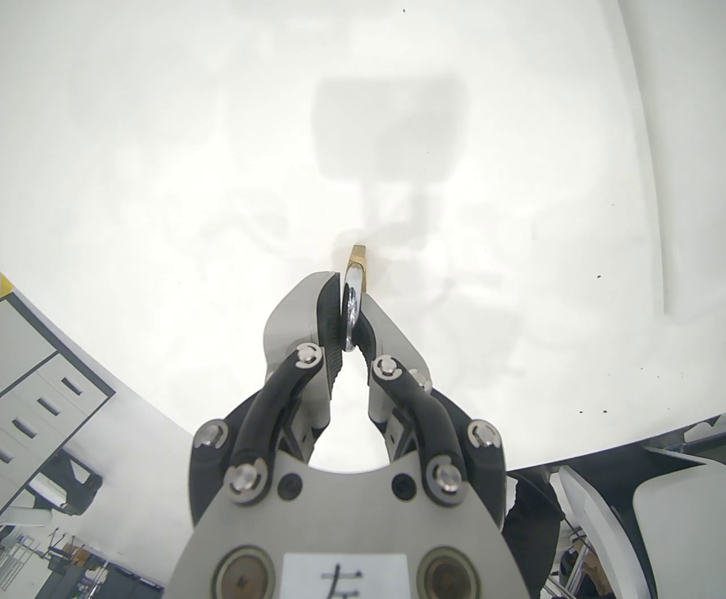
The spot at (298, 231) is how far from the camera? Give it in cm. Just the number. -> 15.7
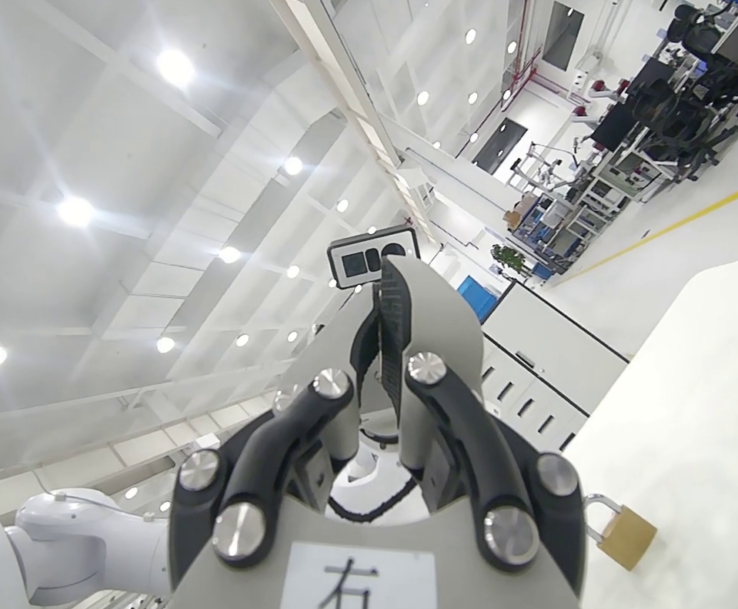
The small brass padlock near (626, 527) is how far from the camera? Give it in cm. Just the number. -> 32.0
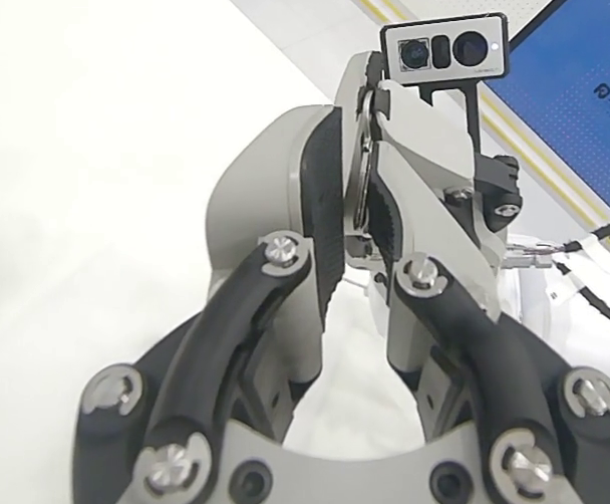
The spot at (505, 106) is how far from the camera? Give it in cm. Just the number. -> 304.3
